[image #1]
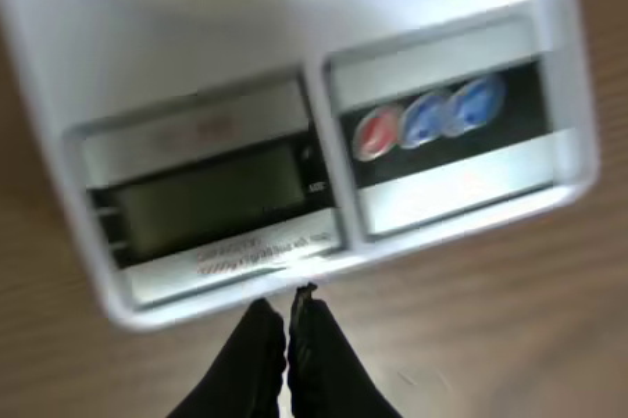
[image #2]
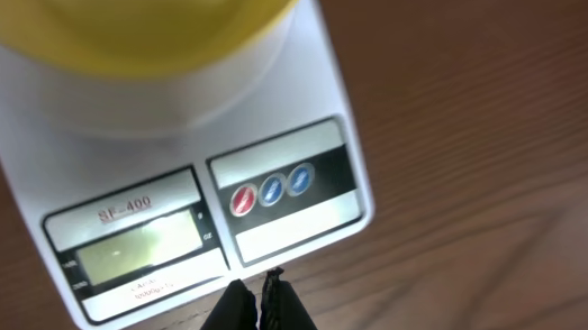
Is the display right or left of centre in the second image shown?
left
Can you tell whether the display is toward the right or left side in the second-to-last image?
left
